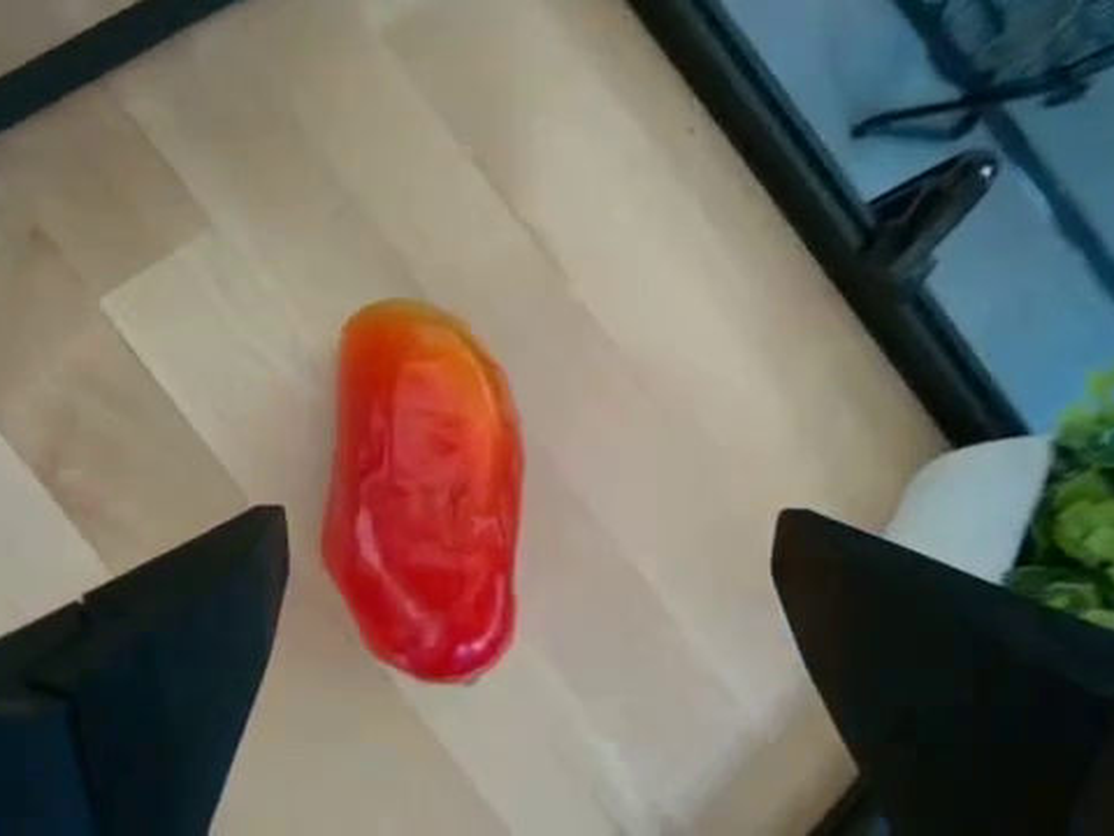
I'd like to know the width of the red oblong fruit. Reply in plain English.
Close to 2.3 inches.
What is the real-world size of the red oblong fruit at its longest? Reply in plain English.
Roughly 4.3 inches.
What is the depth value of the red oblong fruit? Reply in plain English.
Somewhere near 8.5 inches.
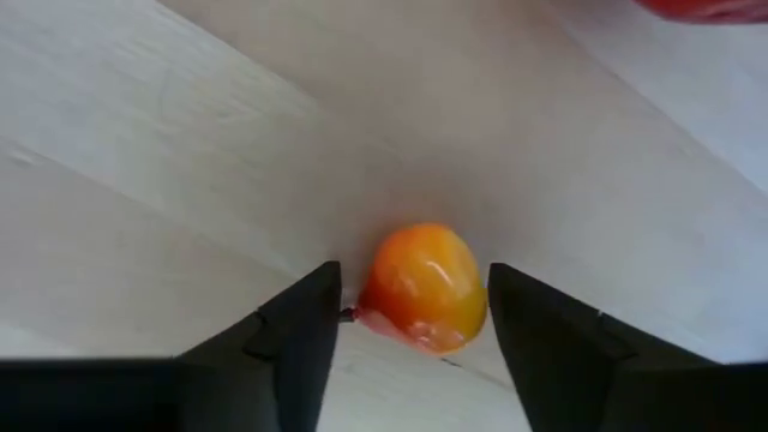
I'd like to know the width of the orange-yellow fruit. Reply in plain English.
Close to 1.1 inches.
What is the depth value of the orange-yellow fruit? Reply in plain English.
Somewhere near 3.5 inches.
